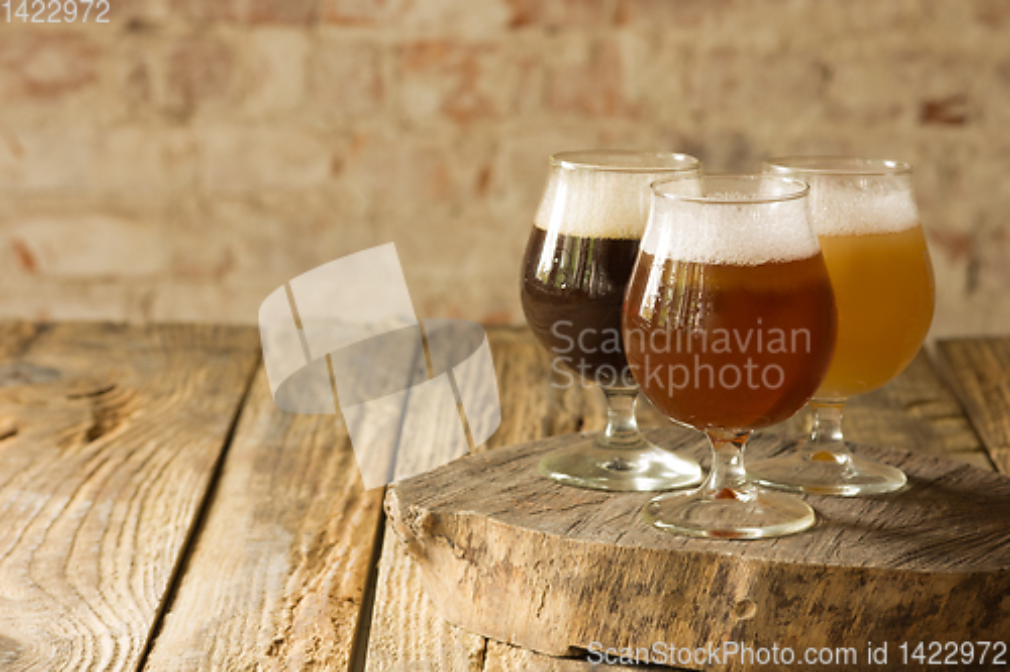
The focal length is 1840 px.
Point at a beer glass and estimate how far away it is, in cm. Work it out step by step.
Position in the image: (730, 338)
Edges: (730, 176), (730, 535)
Apparent size = 535 − 176 = 359 px
Real size ≈ 15.0 cm
Depth = focal length × real size / apparent size = 1840 × 15.0 / 359 = 76.9 cm
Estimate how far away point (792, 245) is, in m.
0.76
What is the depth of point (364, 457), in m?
1.01
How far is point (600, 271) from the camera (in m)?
0.83
